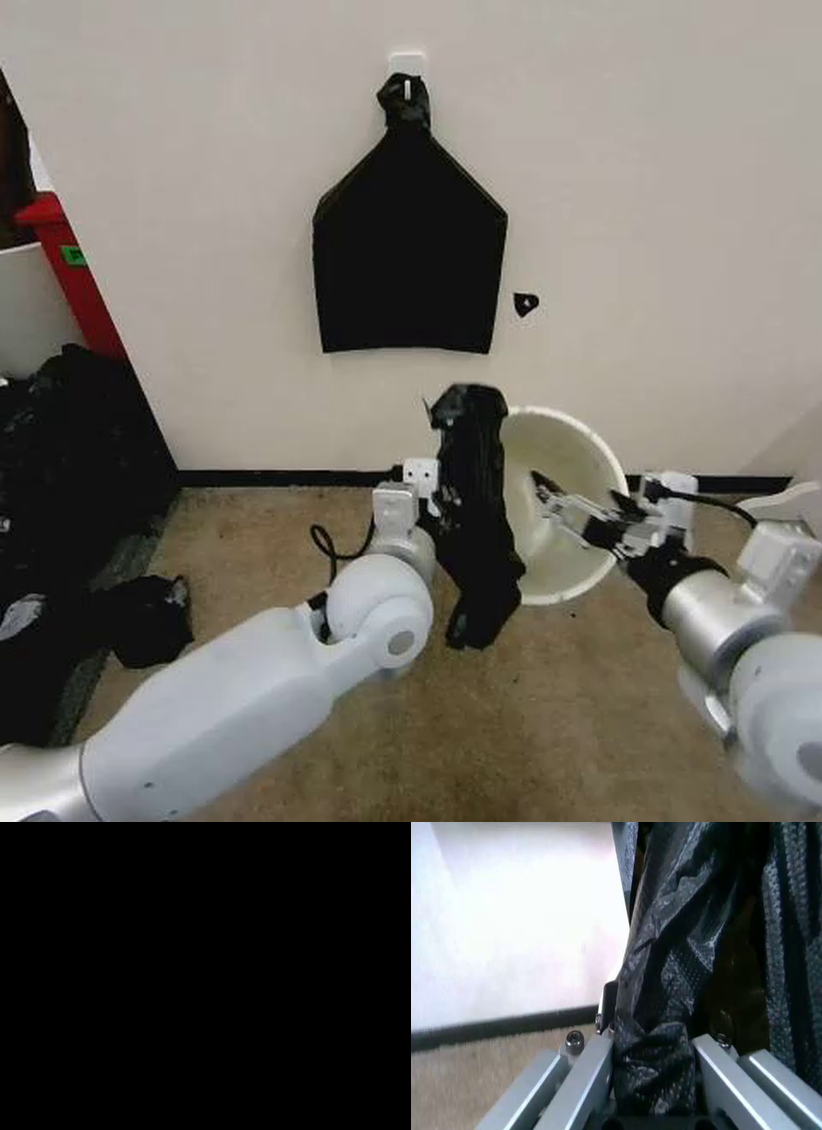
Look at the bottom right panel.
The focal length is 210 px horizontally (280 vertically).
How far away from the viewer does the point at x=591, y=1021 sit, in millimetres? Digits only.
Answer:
610
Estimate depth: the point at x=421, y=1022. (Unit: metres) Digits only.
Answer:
0.467
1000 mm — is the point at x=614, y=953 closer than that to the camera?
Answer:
Yes
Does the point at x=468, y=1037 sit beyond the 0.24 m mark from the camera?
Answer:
Yes
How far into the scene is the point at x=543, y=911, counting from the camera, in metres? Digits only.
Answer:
0.408
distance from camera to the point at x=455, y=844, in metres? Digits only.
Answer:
0.315
